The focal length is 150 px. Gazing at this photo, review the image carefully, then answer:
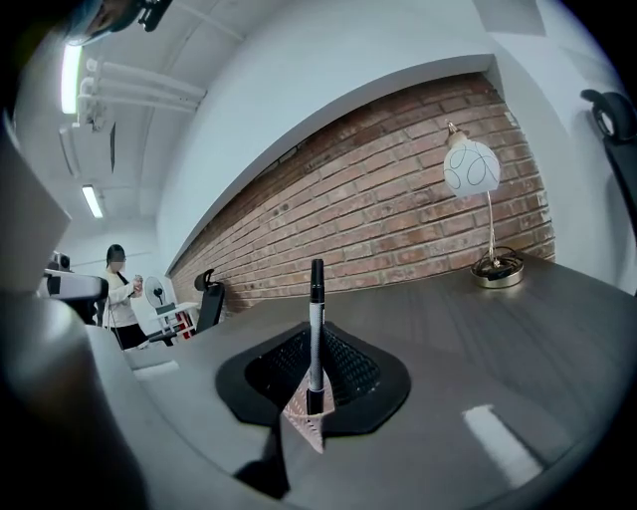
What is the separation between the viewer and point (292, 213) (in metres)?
0.692

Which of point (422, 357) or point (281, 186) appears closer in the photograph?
point (422, 357)

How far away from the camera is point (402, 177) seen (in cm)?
44.7

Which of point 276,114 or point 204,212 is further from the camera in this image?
point 204,212

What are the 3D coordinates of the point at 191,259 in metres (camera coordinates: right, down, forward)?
(-1.607, 0.122, 1.546)

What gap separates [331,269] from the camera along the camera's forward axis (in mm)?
630

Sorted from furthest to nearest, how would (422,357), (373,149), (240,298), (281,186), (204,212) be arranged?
(240,298) → (204,212) → (281,186) → (373,149) → (422,357)

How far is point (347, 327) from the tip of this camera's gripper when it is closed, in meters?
0.292

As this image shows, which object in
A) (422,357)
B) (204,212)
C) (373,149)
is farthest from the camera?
(204,212)

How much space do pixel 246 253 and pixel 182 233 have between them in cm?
106.2

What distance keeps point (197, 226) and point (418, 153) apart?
1499mm

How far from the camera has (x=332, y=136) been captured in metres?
0.537

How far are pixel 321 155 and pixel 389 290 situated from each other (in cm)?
59.2

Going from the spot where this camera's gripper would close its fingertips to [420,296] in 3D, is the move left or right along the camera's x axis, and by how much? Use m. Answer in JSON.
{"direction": "right", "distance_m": 0.283}

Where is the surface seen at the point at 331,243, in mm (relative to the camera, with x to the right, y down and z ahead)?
(51, -26, 614)

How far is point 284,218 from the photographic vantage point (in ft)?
2.360

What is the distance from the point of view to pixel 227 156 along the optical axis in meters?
0.695

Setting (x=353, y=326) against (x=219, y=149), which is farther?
(x=219, y=149)

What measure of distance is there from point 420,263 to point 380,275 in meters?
0.148

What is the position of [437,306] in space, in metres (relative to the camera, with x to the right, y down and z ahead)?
(0.273, 0.131, 0.283)

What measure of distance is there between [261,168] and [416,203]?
0.696m

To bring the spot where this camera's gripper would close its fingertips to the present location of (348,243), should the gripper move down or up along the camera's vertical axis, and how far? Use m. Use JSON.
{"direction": "up", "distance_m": 0.077}

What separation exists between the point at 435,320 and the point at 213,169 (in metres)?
1.258

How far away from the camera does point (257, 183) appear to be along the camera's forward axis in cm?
78.1

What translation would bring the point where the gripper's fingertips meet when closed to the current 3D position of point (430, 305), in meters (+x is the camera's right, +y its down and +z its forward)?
(0.272, 0.080, 0.192)

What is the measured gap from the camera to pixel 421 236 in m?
0.447

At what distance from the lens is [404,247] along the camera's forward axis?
47.9 cm
